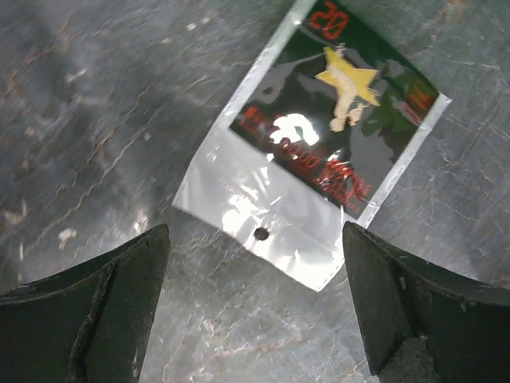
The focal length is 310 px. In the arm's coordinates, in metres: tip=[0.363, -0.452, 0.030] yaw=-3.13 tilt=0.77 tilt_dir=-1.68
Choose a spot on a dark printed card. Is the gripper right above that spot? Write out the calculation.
Dark printed card: at (340, 103)
Where the gripper would land: (252, 227)
Error right in the picture ≈ 0.044 m
Error up in the picture ≈ 0.062 m
Picture right, in the arm's axes = (cos(yaw), sin(yaw)) = (cos(-3.13), sin(-3.13)) = (-1.000, -0.012)
Picture up, in the arm's axes = (-sin(yaw), cos(yaw)) = (0.012, -1.000)
Move = error right × picture right + error up × picture up = 0.044 × (-1.000, -0.012) + 0.062 × (0.012, -1.000) = (-0.043, -0.063) m
New position = tip + move = (0.363, -0.452) + (-0.043, -0.063) = (0.320, -0.515) m
Distance to move = √((-0.043)² + (-0.063)²) = 0.076 m
Lined up (within 0.02 m)? 0.076 ≥ 0.02, so no
